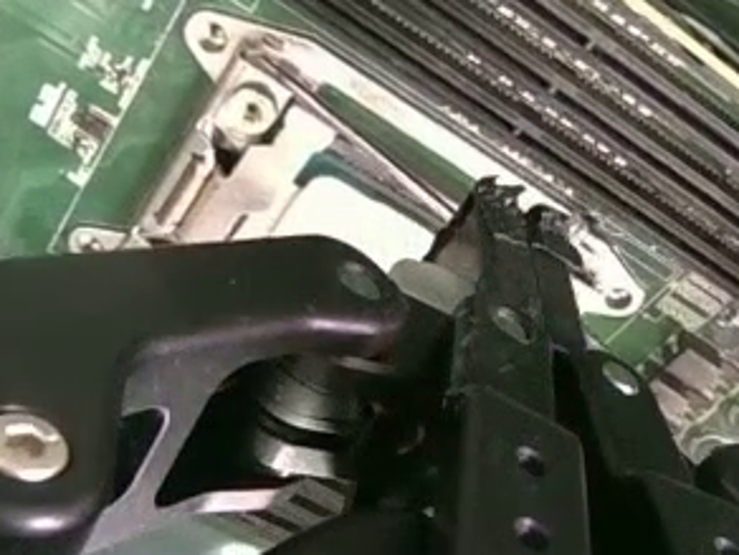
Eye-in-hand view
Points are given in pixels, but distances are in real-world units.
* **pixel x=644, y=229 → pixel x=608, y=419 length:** 86 millimetres
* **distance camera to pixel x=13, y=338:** 80 millimetres
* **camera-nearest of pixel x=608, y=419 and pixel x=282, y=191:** pixel x=608, y=419
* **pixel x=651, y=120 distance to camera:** 179 millimetres
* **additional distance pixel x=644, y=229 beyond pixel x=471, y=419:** 97 millimetres
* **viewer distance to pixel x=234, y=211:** 194 millimetres
